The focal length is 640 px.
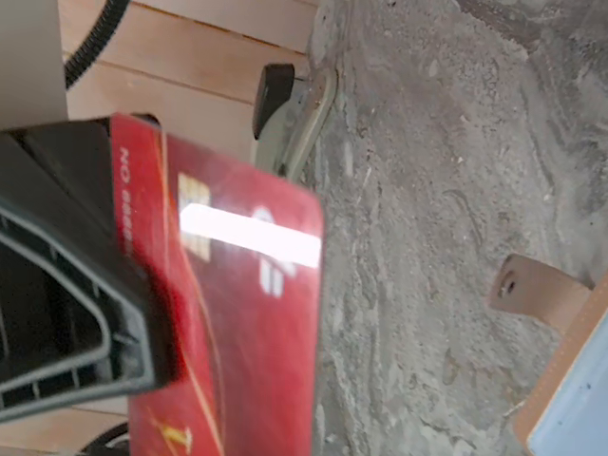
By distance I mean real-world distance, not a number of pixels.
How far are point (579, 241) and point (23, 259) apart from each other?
21.0cm

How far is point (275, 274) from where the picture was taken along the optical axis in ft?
0.27

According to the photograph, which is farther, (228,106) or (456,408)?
(228,106)

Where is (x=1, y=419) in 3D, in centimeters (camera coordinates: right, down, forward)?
(-7.0, 4.1, 14.2)

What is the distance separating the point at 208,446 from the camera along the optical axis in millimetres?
104

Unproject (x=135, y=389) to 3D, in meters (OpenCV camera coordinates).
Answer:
(-0.031, 0.027, 0.113)

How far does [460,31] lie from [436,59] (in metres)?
0.02

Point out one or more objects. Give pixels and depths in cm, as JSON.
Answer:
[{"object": "red card", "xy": [233, 357], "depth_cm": 9.4}, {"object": "tan card holder", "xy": [573, 336], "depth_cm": 24.9}]

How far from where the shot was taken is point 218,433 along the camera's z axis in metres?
0.10

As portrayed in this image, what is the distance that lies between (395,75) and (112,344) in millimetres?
358

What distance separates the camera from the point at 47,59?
0.547 feet

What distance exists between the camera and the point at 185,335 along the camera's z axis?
10.3cm

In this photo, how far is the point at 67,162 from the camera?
0.461 feet

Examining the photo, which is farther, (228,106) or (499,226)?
(228,106)

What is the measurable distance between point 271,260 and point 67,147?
85 millimetres

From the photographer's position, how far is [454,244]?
0.34 meters

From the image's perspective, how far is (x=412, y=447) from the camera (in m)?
0.35

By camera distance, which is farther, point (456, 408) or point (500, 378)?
point (456, 408)
